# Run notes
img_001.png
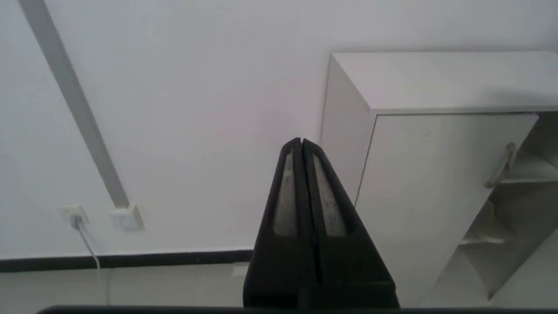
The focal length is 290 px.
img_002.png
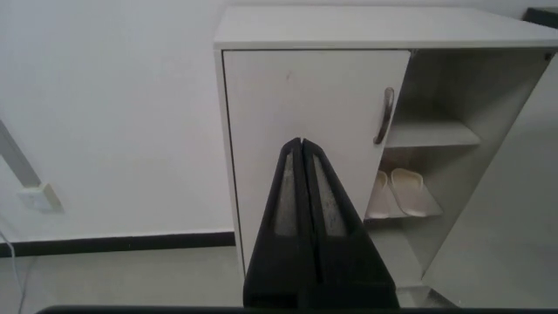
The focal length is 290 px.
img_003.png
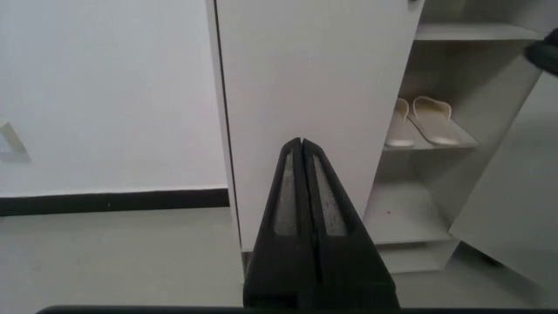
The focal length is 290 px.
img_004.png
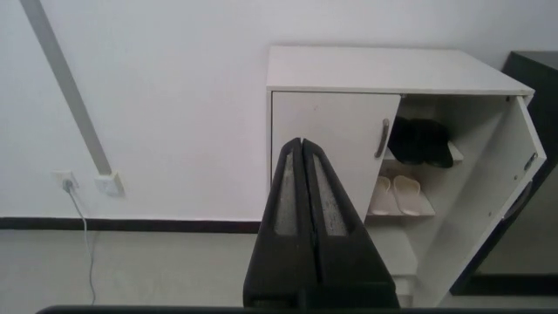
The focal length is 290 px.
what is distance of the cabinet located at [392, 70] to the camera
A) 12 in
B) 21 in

B)

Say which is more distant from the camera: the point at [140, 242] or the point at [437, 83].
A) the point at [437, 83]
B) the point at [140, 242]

B)

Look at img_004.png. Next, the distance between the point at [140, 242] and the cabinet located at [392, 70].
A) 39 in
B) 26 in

A)

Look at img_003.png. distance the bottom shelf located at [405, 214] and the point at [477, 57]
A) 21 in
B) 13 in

B)

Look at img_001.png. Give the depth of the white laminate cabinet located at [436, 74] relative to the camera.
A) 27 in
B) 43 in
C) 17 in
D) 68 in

C)

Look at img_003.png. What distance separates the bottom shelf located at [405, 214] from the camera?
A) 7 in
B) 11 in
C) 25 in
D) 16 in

C)

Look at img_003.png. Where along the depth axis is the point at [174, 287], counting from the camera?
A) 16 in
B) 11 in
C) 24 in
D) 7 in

C)

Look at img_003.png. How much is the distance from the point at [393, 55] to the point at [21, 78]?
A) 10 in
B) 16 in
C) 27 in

C)

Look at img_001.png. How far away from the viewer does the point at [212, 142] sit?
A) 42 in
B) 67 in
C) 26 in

C)

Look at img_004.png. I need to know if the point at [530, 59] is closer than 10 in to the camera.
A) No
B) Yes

A)

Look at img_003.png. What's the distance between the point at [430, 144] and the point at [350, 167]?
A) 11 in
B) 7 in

B)

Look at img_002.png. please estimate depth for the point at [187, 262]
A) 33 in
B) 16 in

A)

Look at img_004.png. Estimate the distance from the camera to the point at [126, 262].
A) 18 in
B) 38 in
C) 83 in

B)

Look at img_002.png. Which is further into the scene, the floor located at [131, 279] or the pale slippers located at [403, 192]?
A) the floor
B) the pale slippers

A)

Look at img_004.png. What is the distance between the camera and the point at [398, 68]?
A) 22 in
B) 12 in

A)

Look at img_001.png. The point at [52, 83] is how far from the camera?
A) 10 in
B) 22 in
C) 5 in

B)

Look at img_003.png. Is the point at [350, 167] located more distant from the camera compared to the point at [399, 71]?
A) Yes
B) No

A)

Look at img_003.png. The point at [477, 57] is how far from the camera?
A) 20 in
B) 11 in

A)

